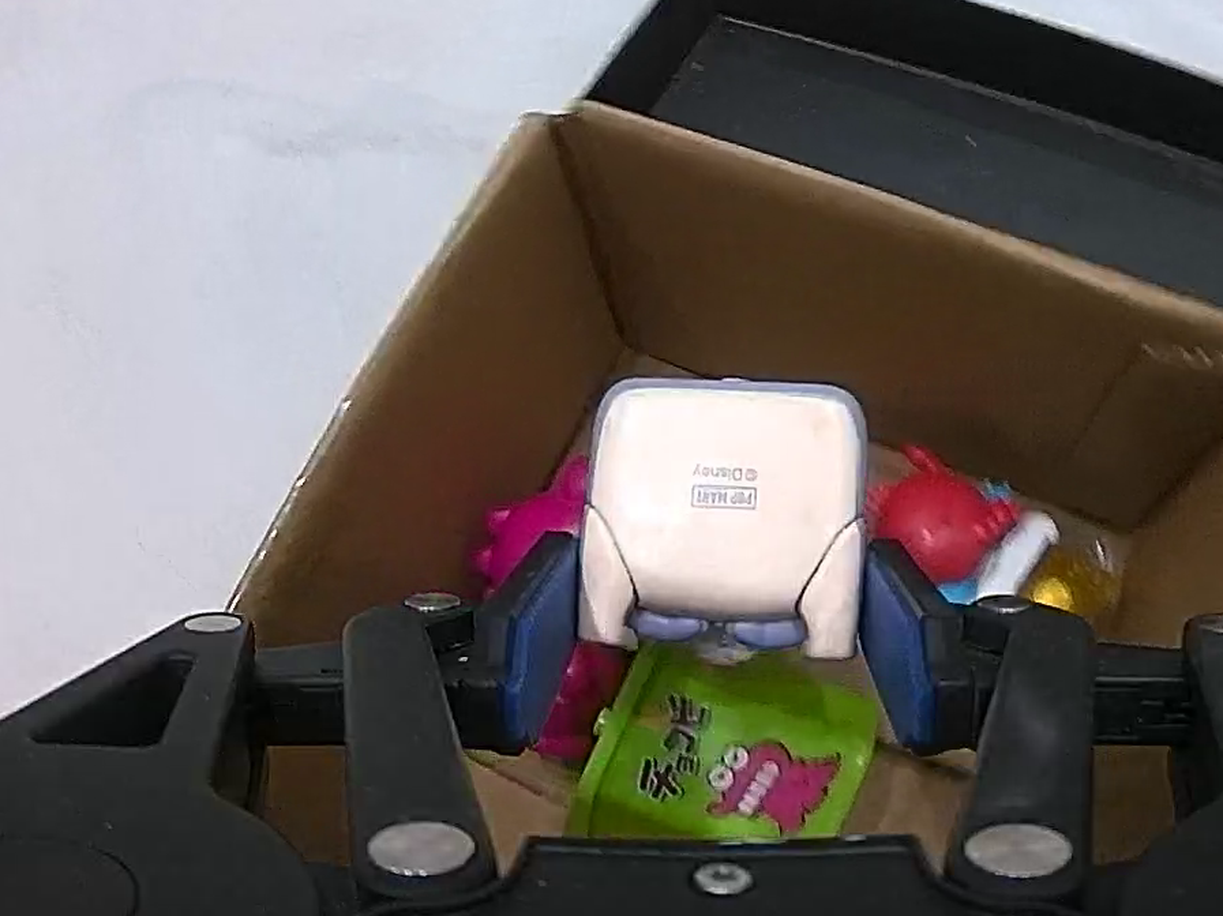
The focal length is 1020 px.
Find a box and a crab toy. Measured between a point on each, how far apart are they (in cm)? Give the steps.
Box: pixel (612, 247), depth: about 22.5 cm
Crab toy: pixel (946, 524), depth: about 20.9 cm
Gap across the image: about 9.4 cm
Depth gap = 22.5 - 20.9 = 1.6 cm
Distance = sqrt(gap across the image^2 + depth gap^2) = sqrt(9.4^2 + 1.6^2) = 9.5 cm
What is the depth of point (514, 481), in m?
0.216
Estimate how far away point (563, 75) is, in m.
0.333
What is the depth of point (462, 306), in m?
0.182
